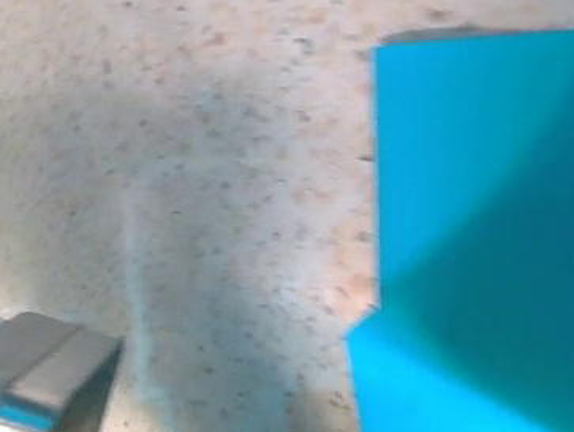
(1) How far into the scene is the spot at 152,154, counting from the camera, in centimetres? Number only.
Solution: 20.6
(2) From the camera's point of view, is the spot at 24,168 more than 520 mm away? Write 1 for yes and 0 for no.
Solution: 0
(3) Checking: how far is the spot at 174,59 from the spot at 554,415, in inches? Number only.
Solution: 5.5
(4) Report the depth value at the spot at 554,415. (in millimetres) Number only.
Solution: 102
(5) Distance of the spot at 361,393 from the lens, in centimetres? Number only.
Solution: 14.2
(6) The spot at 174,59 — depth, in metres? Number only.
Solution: 0.186
